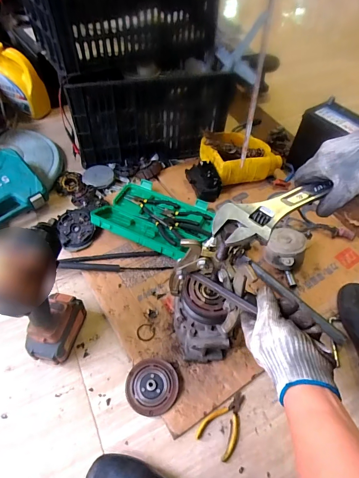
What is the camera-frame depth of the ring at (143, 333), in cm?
69.9
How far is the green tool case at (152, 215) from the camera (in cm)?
86.1
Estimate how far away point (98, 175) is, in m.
0.972
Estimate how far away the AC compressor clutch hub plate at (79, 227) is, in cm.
84.5
